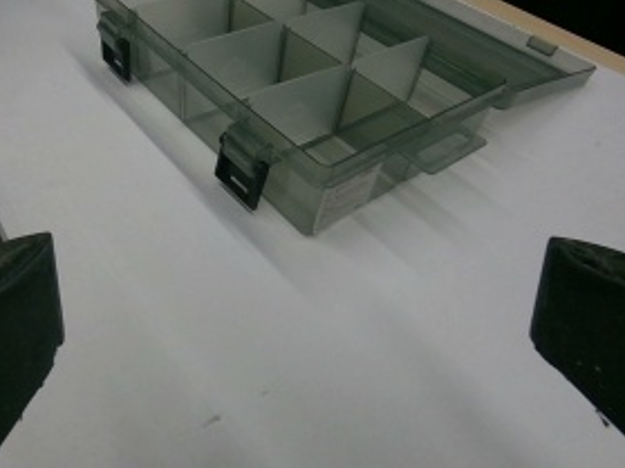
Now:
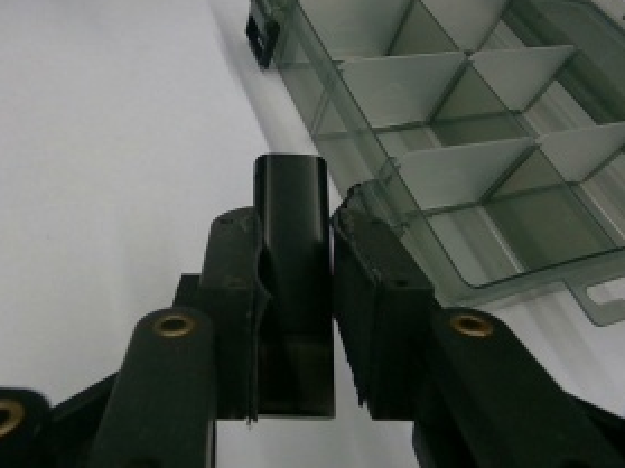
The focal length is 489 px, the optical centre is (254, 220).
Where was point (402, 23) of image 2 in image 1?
[230, 19]
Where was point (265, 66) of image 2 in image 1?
[127, 80]
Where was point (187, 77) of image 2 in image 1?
[61, 104]
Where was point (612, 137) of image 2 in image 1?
[409, 56]
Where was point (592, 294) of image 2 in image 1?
[422, 157]
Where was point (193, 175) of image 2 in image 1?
[90, 174]
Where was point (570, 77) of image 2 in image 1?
[371, 27]
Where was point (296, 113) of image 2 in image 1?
[166, 108]
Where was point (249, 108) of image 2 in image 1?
[124, 114]
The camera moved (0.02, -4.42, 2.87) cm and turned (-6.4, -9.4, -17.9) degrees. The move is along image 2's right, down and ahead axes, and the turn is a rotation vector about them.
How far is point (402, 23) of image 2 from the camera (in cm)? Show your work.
In image 1: (230, 19)
Lens distortion: small
With the camera's turn undone = (230, 19) rotated by (6.4, 9.4, 17.9) degrees = (387, -36)
Disparity in y = -36 - 23 = -59 px
Pixels from centre = -36 - 220 = -256 px
Depth = (focal length * move down - pixels from centre * move ahead) / disparity = (489 * (-4.42) - (-256) * 2.87) / (-59) = (-2161.38 - (-734.72)) / (-59) = -1426.66 / (-59) = 24.2 cm
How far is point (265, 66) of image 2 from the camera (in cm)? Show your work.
In image 1: (127, 80)
Lens distortion: small
With the camera's turn undone = (127, 80) rotated by (6.4, 9.4, 17.9) degrees = (263, 2)
Disparity in y = 2 - 66 = -64 px
Pixels from centre = 2 - 220 = -218 px
Depth = (focal length * move down - pixels from centre * move ahead) / disparity = (489 * (-4.42) - (-218) * 2.87) / (-64) = (-2161.38 - (-625.66)) / (-64) = -1535.72 / (-64) = 24.0 cm
